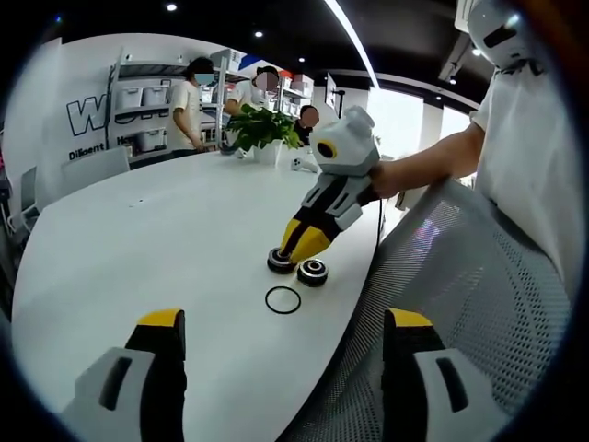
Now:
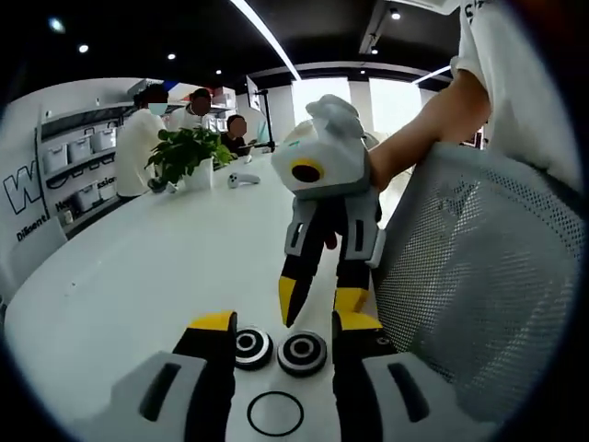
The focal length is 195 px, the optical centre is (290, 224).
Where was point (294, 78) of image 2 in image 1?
[372, 85]
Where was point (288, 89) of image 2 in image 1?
[365, 95]
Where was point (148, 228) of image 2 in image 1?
[217, 179]
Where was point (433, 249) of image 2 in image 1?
[416, 242]
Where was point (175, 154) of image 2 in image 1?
[253, 127]
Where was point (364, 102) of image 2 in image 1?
[436, 128]
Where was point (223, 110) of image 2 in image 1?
[298, 97]
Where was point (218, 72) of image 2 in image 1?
[301, 60]
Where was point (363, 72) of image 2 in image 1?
[439, 98]
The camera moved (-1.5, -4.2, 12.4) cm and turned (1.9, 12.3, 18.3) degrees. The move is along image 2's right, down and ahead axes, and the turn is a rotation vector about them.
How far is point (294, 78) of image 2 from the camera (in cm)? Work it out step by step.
In image 1: (372, 85)
Lens distortion: too large to triangulate
Estimated depth ≈ 434.6 cm
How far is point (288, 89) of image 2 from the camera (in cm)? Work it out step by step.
In image 1: (365, 95)
Lens distortion: too large to triangulate
Estimated depth ≈ 459.0 cm
